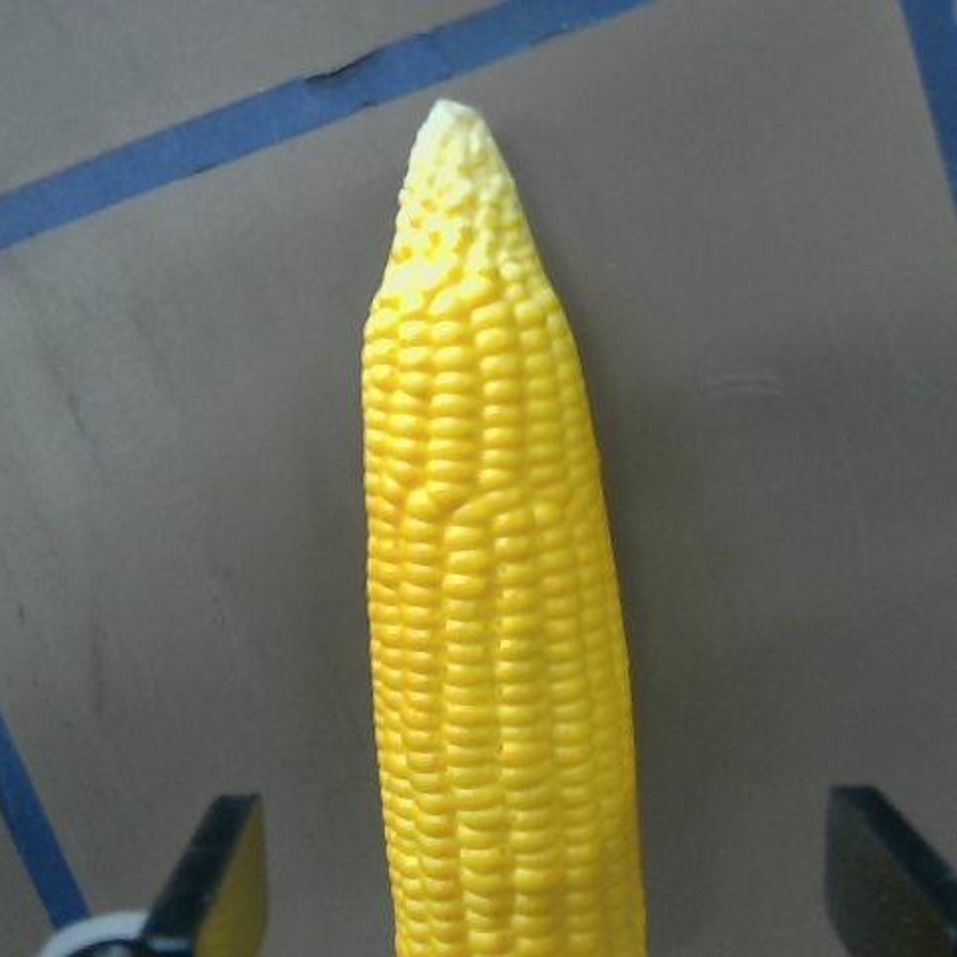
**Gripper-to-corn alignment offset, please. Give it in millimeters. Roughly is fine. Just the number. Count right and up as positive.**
(-8, 39)

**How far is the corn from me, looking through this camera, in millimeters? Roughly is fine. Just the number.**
153

